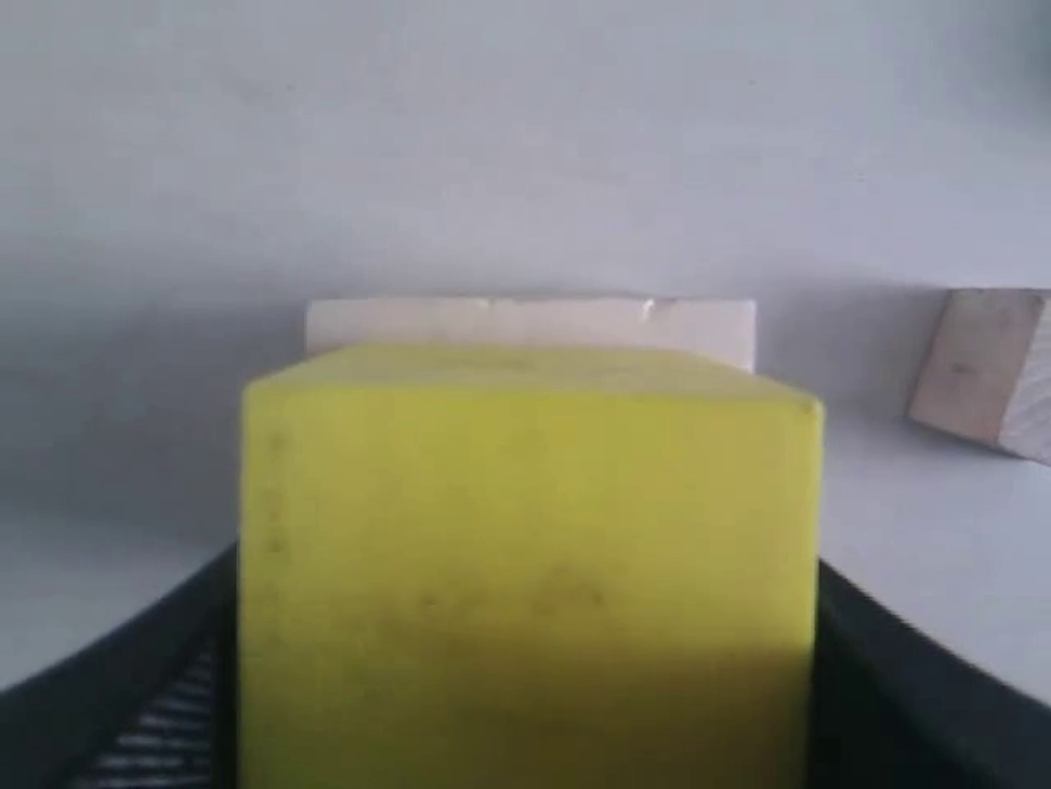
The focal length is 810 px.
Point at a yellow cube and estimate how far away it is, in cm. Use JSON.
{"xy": [531, 566], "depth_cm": 8.3}
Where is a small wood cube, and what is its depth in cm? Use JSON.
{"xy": [982, 390], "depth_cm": 19.6}
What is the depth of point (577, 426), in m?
0.083
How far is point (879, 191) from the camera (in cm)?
21.9
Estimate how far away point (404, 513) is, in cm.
8.2
